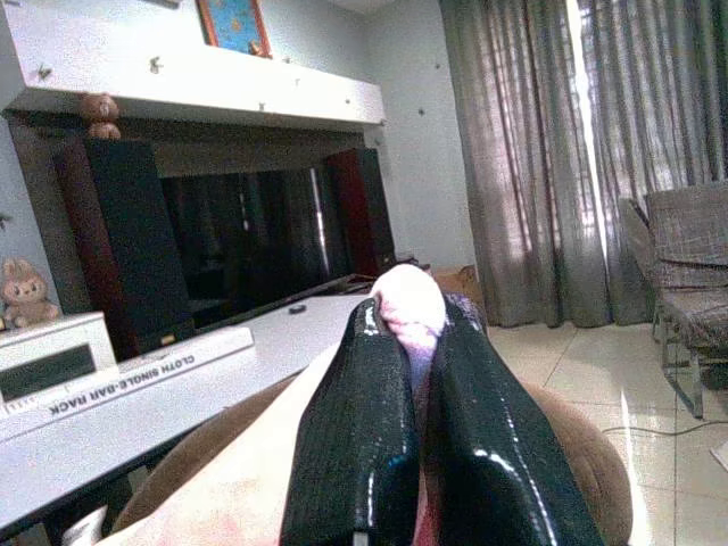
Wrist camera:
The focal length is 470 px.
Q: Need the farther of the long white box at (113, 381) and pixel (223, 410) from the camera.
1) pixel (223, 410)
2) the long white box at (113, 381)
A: 2
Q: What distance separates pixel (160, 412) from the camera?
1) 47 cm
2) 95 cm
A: 2
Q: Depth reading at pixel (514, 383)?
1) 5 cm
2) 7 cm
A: 2
